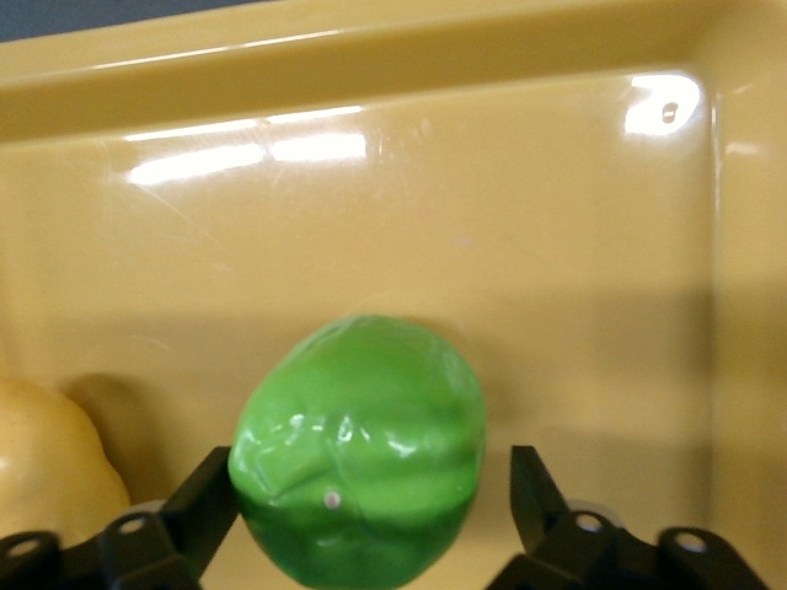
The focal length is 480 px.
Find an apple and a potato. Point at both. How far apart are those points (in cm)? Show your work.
Apple: at (355, 449), depth ≈ 11.8 cm
Potato: at (42, 467), depth ≈ 17.5 cm
Gap across the image ≈ 12.4 cm
Depth gap = 17.5 - 11.8 = 5.7 cm
Total distance = √(gap across the image² + depth gap²) = √(12.4² + 5.7²) = 13.6 cm
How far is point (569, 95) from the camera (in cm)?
15.9
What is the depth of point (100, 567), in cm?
9.8
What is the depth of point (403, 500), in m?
0.118
